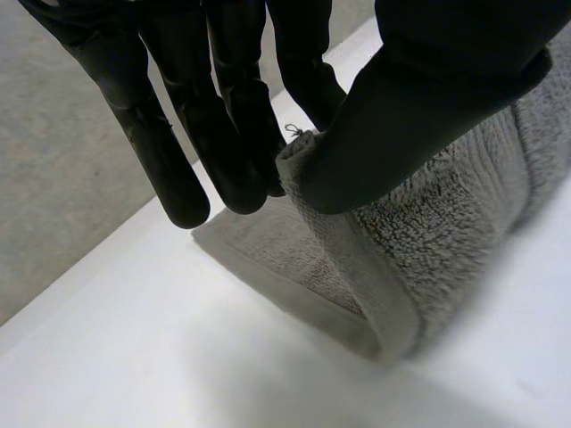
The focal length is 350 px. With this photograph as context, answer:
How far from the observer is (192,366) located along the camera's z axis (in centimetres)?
30.3

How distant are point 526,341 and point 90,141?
2.226 feet

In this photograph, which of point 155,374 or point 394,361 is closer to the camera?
point 394,361

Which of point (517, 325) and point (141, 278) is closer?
point (517, 325)

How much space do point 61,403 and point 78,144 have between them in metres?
0.441

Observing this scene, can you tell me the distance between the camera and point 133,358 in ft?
1.109

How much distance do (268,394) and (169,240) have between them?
0.313 metres

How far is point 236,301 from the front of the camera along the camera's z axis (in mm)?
343

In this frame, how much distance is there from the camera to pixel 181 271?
0.424 meters

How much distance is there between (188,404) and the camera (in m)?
0.273

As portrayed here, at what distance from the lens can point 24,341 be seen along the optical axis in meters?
0.479

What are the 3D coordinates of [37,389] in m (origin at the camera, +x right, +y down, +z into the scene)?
(-0.266, 0.185, 0.372)

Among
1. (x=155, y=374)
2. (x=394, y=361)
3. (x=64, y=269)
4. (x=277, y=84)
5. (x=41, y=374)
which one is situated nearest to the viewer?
(x=394, y=361)

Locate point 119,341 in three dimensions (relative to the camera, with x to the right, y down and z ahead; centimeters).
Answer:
(-17.6, 13.2, 36.8)

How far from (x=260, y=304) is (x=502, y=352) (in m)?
0.193

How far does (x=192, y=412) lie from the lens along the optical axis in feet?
0.874

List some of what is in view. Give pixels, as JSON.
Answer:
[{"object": "towel", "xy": [419, 241]}]

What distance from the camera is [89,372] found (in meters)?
0.351
